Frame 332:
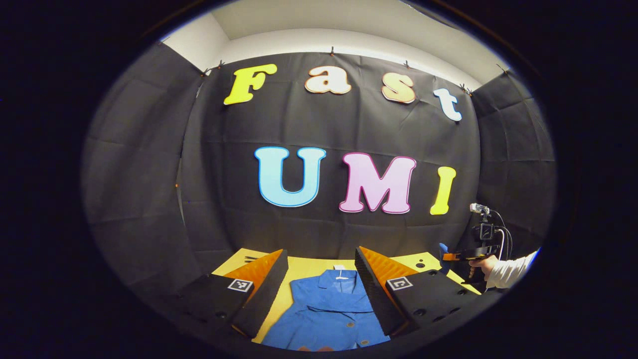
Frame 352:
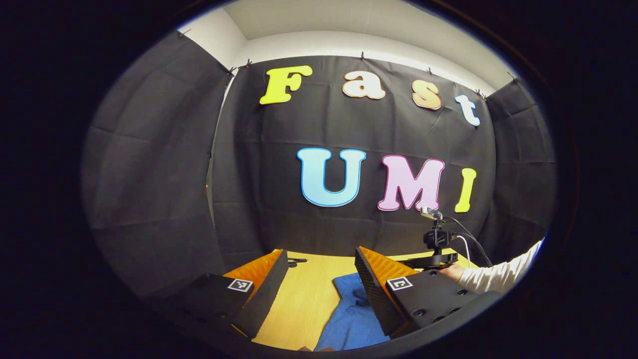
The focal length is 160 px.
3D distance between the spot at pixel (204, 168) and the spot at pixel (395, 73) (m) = 1.254
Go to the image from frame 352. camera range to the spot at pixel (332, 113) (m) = 0.713
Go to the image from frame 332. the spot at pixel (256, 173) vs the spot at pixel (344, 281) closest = spot at pixel (344, 281)
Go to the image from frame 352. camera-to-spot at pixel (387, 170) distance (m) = 0.725
